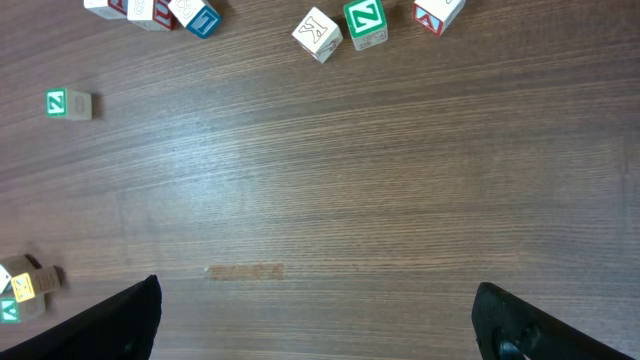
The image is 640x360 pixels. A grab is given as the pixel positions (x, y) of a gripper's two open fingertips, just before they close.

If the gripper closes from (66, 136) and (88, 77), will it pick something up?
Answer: Yes

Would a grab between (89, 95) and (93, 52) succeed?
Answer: No

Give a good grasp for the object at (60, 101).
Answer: [[75, 127], [77, 86]]

